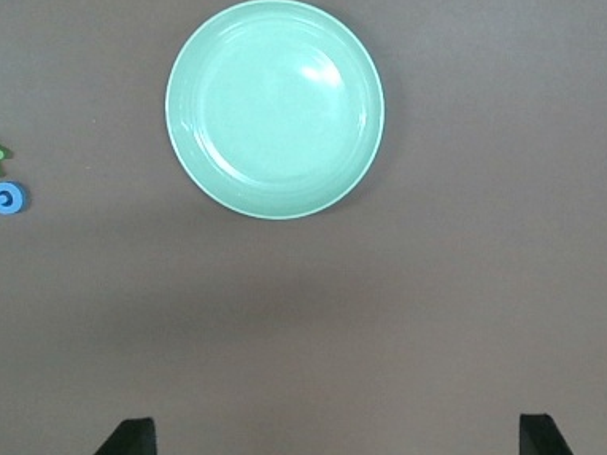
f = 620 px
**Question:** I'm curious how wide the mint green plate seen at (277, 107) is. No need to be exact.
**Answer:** The breadth of the mint green plate seen at (277, 107) is about 20 centimetres.

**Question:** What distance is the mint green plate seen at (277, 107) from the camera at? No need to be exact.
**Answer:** Measured from the camera, the mint green plate seen at (277, 107) is 58 centimetres away.

